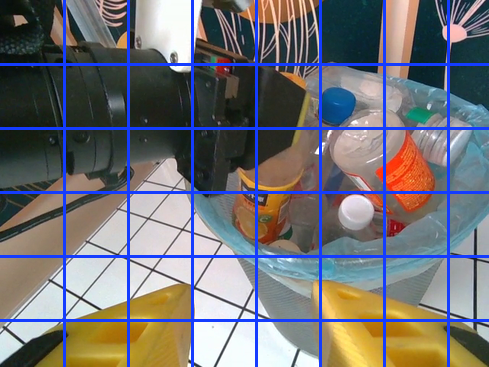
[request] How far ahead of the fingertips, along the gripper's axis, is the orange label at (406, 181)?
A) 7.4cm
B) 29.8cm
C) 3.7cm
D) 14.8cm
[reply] D)
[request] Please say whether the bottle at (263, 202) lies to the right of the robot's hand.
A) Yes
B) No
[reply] A)
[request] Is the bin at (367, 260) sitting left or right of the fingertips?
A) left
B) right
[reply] B)
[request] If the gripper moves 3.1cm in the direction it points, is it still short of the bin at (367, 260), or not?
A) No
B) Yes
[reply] B)
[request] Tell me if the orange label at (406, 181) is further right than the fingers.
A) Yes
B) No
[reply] A)
